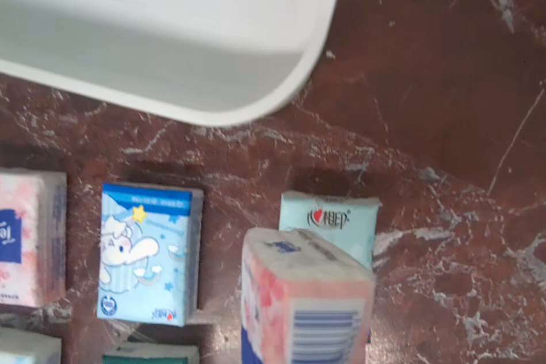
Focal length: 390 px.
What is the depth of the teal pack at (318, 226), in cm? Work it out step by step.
Real span ≈ 5.1 cm
Edge pixels: (279, 222), (375, 234)
Span in the image = √((375 − 279)² + (234 − 222)²) = 97 px
Distance = focal length × real span ÷ span in the image = 390 × 5.1 ÷ 97 = 20.5 cm
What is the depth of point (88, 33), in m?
0.234
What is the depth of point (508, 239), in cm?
22.3
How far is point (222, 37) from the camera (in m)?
0.226
